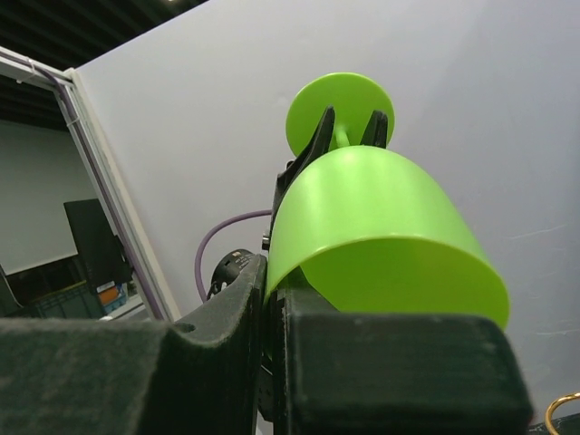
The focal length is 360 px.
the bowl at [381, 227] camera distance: 4.2 inches
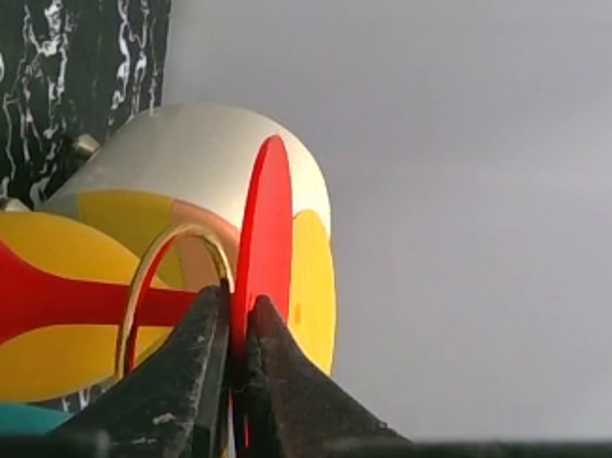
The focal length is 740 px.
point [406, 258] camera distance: 33.6 inches
